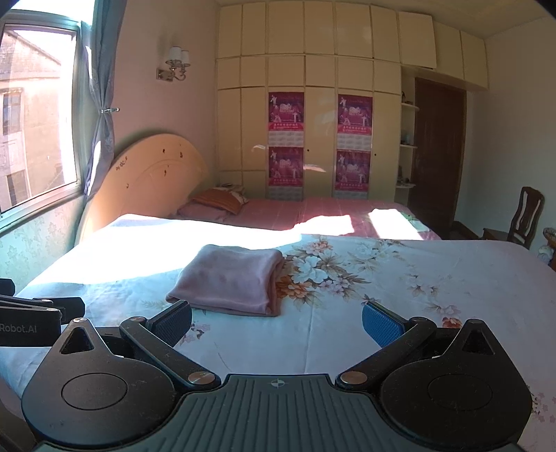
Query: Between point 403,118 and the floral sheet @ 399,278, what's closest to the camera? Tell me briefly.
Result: That's the floral sheet @ 399,278.
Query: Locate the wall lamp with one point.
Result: 175,64
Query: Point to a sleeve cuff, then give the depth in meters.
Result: I don't see any sleeve cuff in this image.
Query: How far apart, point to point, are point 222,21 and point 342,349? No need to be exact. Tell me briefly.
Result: Somewhere around 3.3m.
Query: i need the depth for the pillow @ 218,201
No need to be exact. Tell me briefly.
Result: About 2.1m from the camera.
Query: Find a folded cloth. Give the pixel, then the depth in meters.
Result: 229,278, 0.6m
